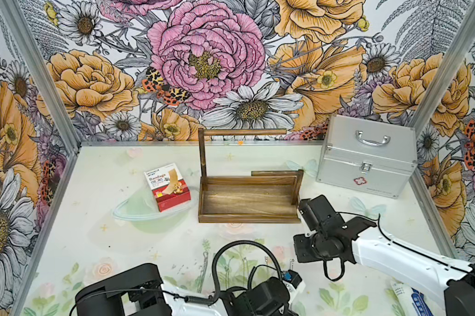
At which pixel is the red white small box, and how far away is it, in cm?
(169, 190), 105.7 cm
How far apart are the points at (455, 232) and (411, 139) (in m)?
0.30
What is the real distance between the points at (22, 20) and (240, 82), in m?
0.62
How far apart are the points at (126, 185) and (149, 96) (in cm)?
29.6
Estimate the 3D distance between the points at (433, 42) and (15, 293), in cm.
134.6
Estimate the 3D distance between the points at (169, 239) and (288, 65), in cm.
62.0
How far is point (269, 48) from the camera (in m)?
1.00
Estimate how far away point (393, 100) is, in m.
1.15
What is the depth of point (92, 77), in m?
1.07
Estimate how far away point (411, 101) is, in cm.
115.5
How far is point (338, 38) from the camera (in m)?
0.98
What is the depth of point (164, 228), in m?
1.03
